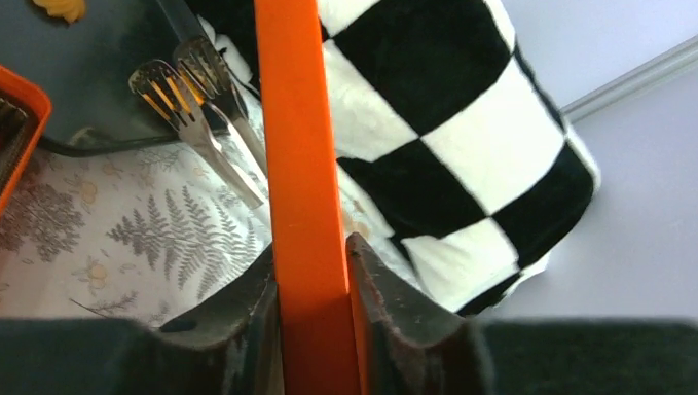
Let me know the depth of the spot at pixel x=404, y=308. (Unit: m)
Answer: 0.086 m
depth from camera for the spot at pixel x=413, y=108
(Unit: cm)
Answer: 49.4 cm
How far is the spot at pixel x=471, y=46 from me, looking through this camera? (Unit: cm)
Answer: 48.3 cm
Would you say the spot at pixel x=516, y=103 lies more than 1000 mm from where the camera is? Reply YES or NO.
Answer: NO
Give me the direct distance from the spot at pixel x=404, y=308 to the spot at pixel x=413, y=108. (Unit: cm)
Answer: 43.0 cm
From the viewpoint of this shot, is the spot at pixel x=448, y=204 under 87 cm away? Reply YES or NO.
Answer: YES
